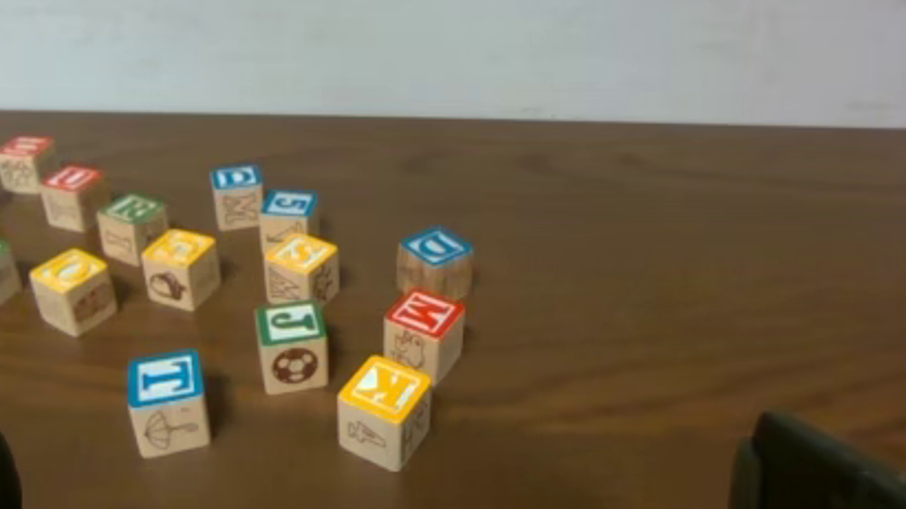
Q: Reading the picture downward from its upper edge, which comes last, the blue-lettered cube at pixel column 435, row 254 or the yellow block at pixel column 386, row 386?
A: the yellow block
Q: Counting pixel rows from the top of the image, which of the yellow block at pixel column 386, row 386 or the blue-lettered cube at pixel column 435, row 254 has the lower row index?
A: the blue-lettered cube
